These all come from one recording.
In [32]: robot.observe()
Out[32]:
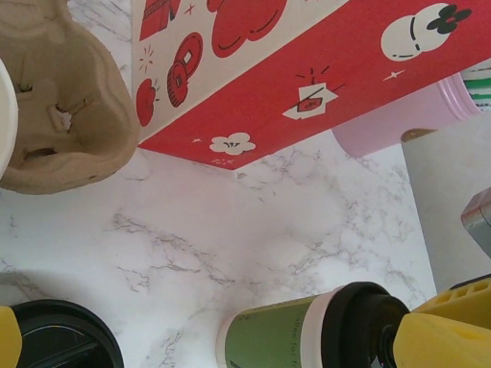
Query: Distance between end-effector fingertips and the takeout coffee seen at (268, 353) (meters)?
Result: around 0.177 m
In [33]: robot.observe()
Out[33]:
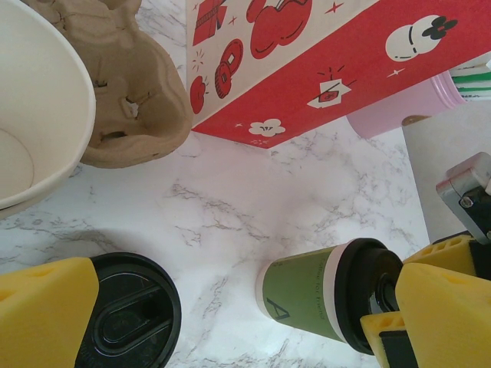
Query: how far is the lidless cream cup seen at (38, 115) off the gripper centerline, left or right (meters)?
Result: left 0.106 m
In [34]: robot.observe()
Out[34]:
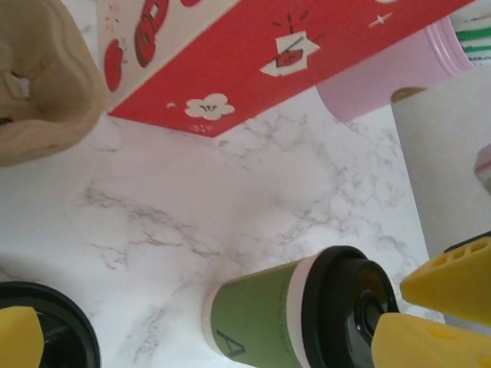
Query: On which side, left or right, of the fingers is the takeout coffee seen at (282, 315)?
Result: right
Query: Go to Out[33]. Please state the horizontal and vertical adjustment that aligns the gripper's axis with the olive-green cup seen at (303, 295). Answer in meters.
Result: right 0.046 m; down 0.130 m
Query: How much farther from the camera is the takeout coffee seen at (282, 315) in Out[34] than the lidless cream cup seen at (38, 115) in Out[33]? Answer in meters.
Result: 0.072 m
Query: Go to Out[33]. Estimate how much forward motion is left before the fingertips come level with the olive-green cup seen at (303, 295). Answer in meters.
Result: around 0.101 m
